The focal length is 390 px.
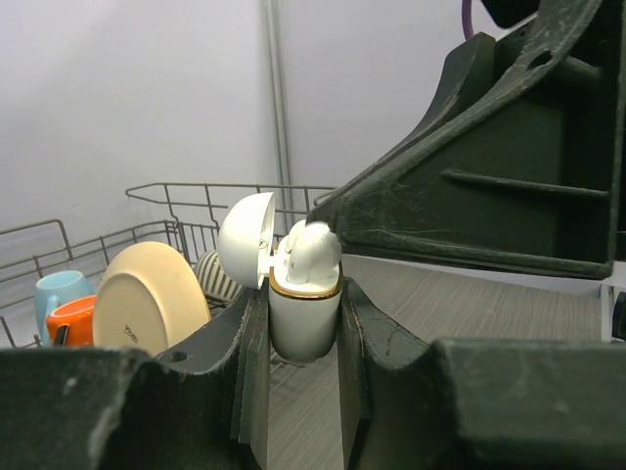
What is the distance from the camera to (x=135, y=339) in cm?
38.2

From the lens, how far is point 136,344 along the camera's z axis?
15.01 inches

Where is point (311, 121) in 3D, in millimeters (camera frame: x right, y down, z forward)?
(-6, -284, 949)

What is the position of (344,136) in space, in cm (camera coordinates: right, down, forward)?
(7.2, -23.6, 90.4)

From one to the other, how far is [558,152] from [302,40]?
90.1 centimetres

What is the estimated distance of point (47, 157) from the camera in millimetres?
607

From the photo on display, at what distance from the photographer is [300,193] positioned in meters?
1.03

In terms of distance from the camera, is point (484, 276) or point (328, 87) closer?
point (484, 276)

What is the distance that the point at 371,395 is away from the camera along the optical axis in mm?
59

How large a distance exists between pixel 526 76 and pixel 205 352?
4.47 inches

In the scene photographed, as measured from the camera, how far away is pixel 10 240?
58.0 centimetres

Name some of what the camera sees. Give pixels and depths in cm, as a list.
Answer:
- charging case (303,323): 11.1 cm
- lid (245,240): 10.8 cm

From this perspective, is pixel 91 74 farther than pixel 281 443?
Yes

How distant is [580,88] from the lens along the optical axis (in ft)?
0.38

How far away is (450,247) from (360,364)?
49 millimetres

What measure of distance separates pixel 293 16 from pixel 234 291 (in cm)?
68.5

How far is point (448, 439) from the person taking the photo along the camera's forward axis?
0.119ft

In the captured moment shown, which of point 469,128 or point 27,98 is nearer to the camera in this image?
point 469,128
